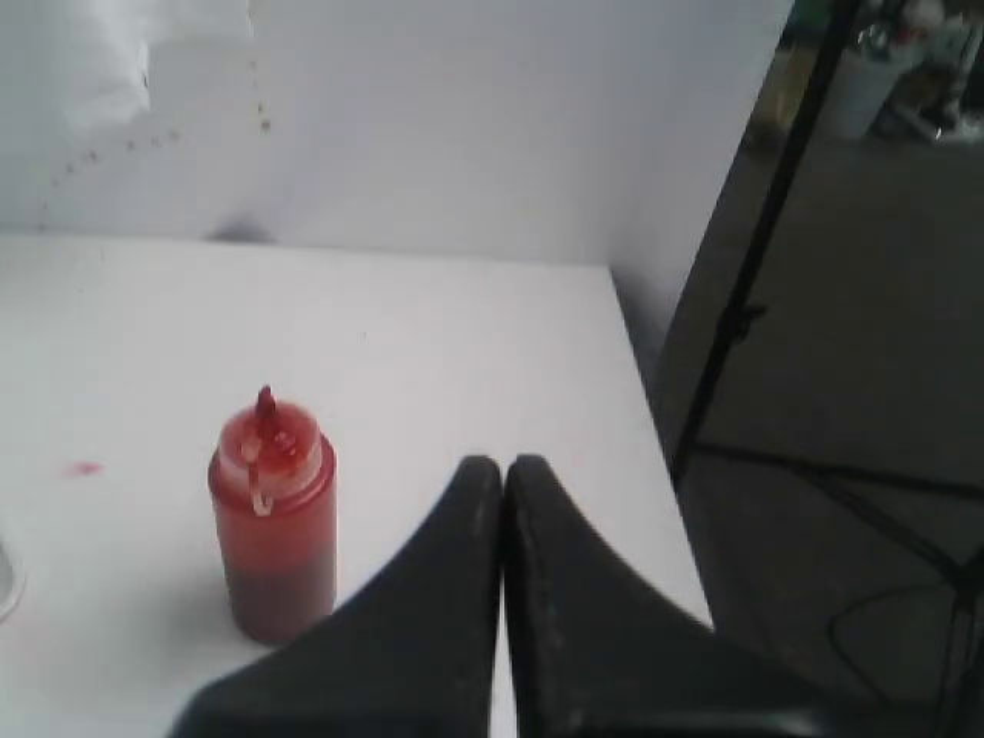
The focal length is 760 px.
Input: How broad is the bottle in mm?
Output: 68
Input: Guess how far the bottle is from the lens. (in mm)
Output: 423
